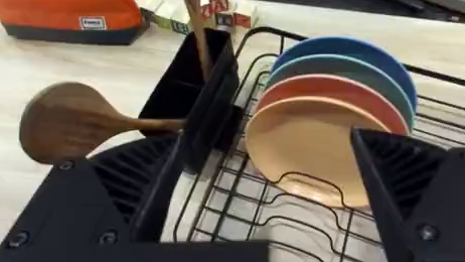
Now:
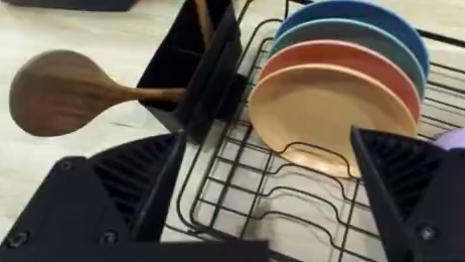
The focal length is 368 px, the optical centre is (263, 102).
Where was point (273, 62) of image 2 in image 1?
[269, 95]
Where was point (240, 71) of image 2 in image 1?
[237, 102]
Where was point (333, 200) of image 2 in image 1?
[328, 229]
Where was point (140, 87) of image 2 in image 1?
[142, 117]
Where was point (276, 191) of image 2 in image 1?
[272, 221]
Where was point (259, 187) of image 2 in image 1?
[255, 217]
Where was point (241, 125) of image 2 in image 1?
[237, 155]
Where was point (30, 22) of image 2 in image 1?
[35, 55]
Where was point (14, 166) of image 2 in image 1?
[12, 196]
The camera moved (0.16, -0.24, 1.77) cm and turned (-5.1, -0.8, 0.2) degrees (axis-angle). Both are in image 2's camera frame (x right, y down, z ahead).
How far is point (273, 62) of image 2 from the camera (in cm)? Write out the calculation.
Same point in image 1: (269, 95)
Lens distortion: small
With the camera's turn undone = (269, 95) rotated by (5.1, 0.8, -0.2) degrees = (274, 62)
Parallax in x = 274 - 273 = 1 px, too small to triangulate
Estimated depth: about 37.6 cm
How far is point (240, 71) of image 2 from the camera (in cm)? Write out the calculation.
Same point in image 1: (237, 102)
Lens distortion: small
With the camera's turn undone = (237, 102) rotated by (5.1, 0.8, -0.2) degrees = (242, 69)
Parallax in x = 242 - 240 = 2 px, too small to triangulate
Estimated depth: about 52.4 cm
